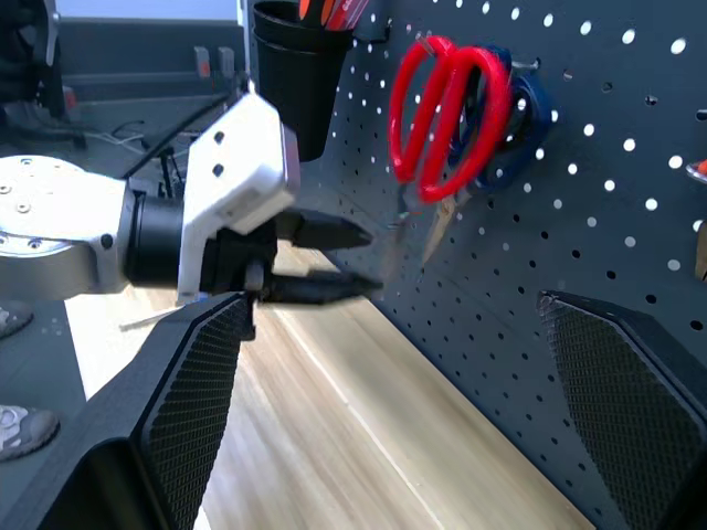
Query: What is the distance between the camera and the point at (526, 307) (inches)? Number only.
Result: 12.0
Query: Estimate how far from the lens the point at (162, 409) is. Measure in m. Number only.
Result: 0.063
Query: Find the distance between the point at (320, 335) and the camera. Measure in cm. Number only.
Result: 44.8
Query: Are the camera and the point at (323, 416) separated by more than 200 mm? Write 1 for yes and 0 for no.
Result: 1
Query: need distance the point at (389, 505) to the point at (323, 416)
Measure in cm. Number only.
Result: 8.8
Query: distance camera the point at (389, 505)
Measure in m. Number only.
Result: 0.315
